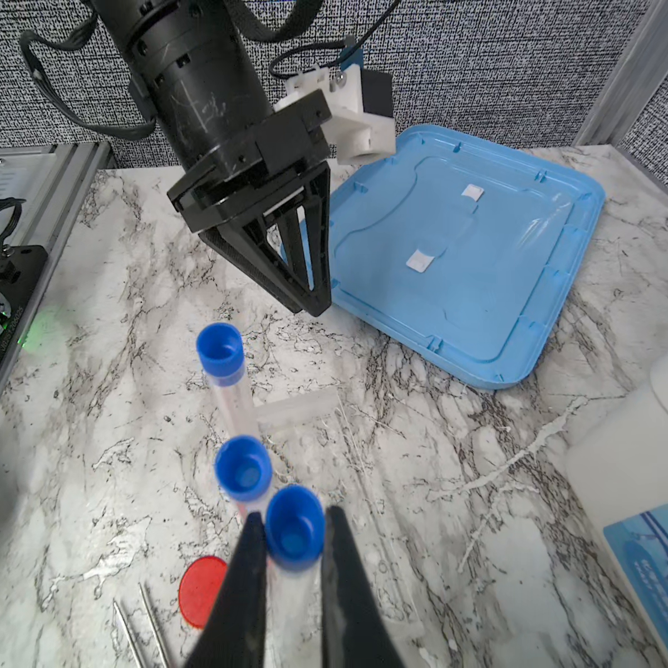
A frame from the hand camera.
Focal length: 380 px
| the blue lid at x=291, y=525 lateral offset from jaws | right 0.2 centimetres |
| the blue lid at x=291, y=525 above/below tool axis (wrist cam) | up 0.7 centimetres |
